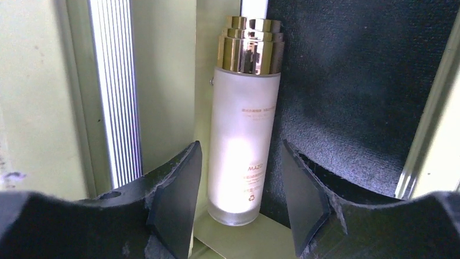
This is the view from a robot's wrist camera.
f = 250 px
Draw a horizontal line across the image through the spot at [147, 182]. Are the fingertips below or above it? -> above
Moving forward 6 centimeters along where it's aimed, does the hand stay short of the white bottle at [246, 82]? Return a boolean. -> false
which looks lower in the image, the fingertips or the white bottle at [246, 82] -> the fingertips
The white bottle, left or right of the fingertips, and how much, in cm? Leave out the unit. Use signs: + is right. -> +0.3
